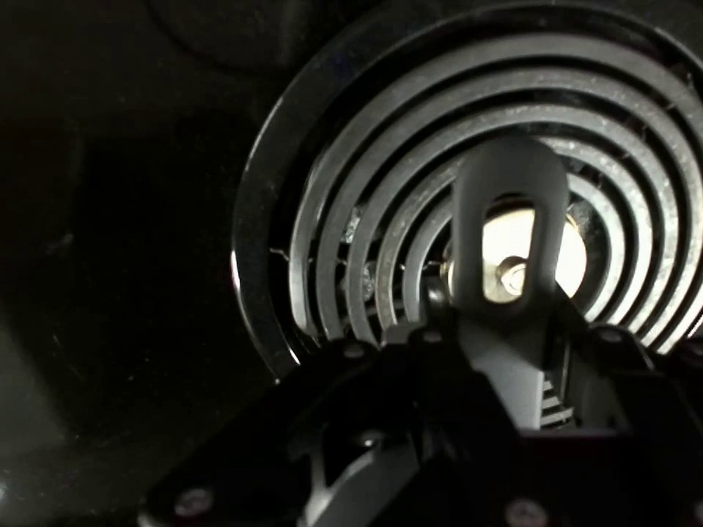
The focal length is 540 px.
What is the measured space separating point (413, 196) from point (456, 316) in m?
0.074

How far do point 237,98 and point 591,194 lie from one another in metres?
0.142

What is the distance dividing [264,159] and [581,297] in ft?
0.495

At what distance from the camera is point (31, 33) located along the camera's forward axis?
0.182 meters

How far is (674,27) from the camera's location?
18.8 cm

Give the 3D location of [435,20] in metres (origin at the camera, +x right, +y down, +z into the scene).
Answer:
(0.029, -0.083, 0.183)

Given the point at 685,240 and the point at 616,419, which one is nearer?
the point at 616,419

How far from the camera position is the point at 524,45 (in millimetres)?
182

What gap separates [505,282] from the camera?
22.3cm

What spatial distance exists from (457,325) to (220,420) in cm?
16.6

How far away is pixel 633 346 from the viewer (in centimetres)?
12.0

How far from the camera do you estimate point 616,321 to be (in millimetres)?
241

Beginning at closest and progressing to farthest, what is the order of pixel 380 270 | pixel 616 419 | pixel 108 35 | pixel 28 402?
pixel 616 419 < pixel 108 35 < pixel 380 270 < pixel 28 402

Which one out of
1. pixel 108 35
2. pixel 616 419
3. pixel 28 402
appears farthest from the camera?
pixel 28 402

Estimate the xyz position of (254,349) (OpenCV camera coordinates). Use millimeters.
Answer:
(-44, 40, 250)

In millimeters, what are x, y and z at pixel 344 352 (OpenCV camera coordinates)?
(-1, 19, 118)

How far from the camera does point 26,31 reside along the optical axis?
7.15 inches

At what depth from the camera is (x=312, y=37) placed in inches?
7.37

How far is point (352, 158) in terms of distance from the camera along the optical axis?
0.204 m

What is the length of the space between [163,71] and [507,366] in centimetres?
15.0

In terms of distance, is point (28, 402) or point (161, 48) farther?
point (28, 402)

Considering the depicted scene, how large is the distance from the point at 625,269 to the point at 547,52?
10.5 centimetres

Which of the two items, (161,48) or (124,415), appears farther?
(124,415)
